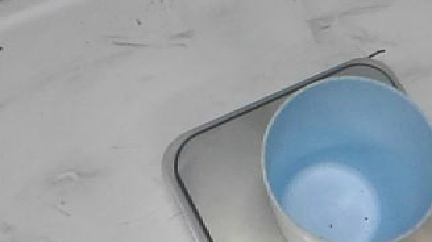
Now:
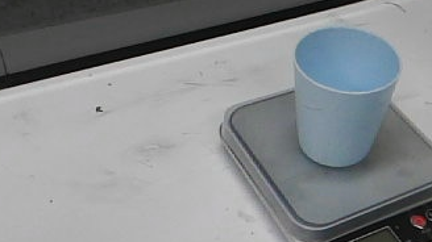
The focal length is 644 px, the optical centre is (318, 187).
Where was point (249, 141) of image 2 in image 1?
[203, 207]
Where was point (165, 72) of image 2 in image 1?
[84, 21]
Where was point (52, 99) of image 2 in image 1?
out of view
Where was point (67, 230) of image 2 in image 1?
out of view
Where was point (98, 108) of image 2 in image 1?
out of view
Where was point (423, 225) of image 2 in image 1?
out of view
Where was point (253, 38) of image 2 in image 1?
out of view
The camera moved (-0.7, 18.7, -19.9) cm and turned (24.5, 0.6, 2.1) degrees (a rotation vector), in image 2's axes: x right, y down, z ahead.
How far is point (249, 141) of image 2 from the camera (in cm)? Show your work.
In image 1: (203, 207)
Lens distortion: small
Without the rotation = (203, 207) rotated by (-24.5, -0.6, -2.1) degrees = (189, 510)
Shift in y = 510 - 141 = 369 px
Pixels from centre = 510 - 187 = 323 px
Depth = (focal length * move down - pixels from centre * move ahead) / shift = (644 * 18.7 - 323 * (-19.9)) / 369 = (12042.8 - (-6427.7)) / 369 = 18470.5 / 369 = 50.1 cm
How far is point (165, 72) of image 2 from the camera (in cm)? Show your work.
In image 1: (84, 21)
Lens distortion: small
Without the rotation = (84, 21) rotated by (-24.5, -0.6, -2.1) degrees = (79, 310)
Shift in y = 310 - 72 = 238 px
Pixels from centre = 310 - 187 = 123 px
Depth = (focal length * move down - pixels from centre * move ahead) / shift = (644 * 18.7 - 123 * (-19.9)) / 238 = (12042.8 - (-2447.7)) / 238 = 14490.5 / 238 = 60.9 cm
